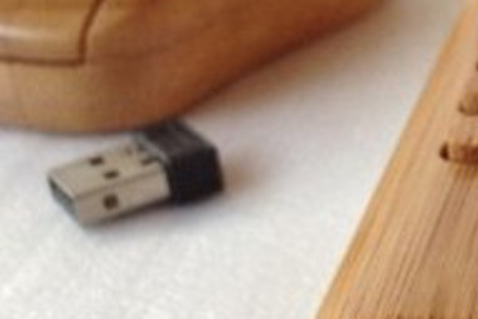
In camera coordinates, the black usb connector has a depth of 23.3cm.
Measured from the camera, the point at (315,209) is 23.4cm away.
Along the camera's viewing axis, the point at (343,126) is 25.1cm out.
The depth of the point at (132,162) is 23.5cm.
